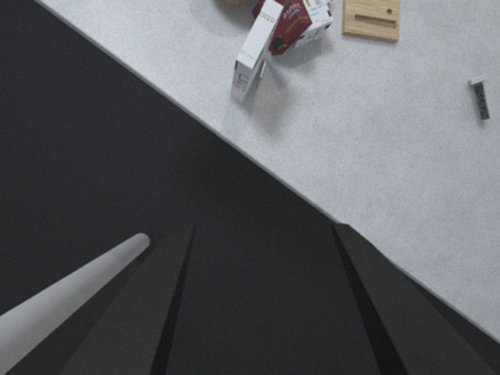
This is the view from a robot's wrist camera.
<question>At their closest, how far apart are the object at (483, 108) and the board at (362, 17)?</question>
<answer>17.3 centimeters</answer>
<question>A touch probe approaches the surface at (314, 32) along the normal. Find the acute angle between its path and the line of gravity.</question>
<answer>89 deg</answer>
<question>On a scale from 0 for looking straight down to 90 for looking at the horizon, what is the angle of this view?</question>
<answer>9 deg</answer>
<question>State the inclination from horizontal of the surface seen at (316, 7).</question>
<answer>0 deg</answer>
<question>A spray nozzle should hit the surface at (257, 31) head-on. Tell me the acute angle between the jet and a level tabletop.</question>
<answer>90 deg</answer>
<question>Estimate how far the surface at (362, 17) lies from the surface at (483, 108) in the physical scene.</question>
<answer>30.5 centimeters</answer>
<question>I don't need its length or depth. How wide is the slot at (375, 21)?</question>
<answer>1.5 centimeters</answer>
